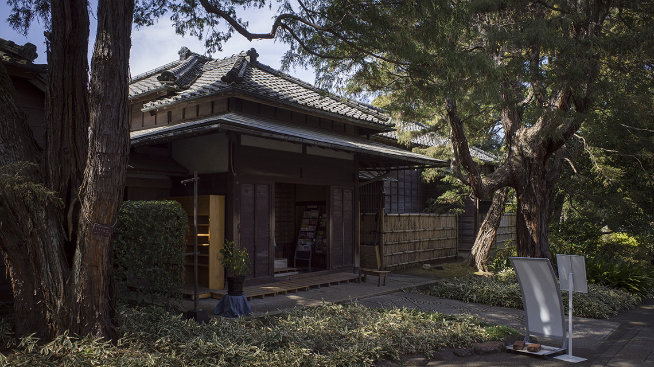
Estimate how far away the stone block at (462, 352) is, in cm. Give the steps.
Endpoints: (452, 352), (474, 351)
Physical size ≈ 28.0 cm
Apparent size = √((474 - 452)² + (352 - 351)²) = 22 px
Focal length ≈ 460 px
Distance from the camera = focal length · physical size / apparent size = 460 · 28.0 / 22 = 585.5 cm
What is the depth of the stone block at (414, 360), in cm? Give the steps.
Endpoints: (400, 360), (428, 360)
Physical size ≈ 33.3 cm
Apparent size = 428 - 400 = 28 px
Distance from the camera = focal length · physical size / apparent size = 460 · 33.3 / 28 = 547.1 cm
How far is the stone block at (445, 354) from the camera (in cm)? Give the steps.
Endpoints: (432, 355), (454, 355)
Physical size ≈ 27.3 cm
Apparent size = 454 - 432 = 22 px
Distance from the camera = focal length · physical size / apparent size = 460 · 27.3 / 22 = 570.8 cm
